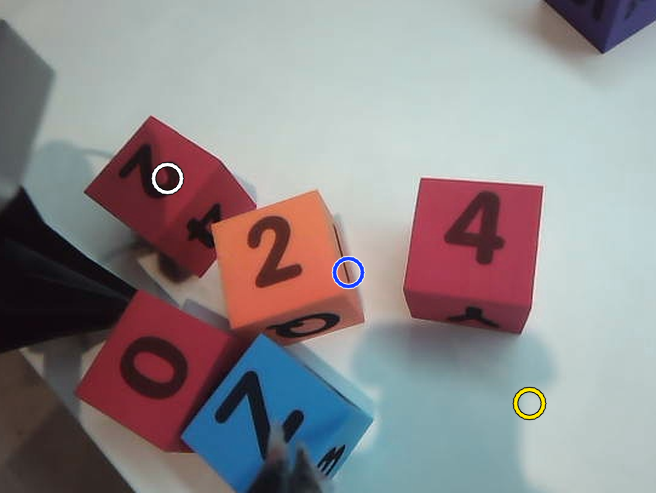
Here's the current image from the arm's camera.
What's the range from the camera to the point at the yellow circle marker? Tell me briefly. 23.9 cm from the camera.
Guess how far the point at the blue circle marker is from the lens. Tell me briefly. 26.2 cm or so.
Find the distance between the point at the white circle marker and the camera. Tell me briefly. Roughly 26.4 cm from the viewpoint.
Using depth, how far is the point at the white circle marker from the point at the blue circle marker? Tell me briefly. Around 9.7 cm.
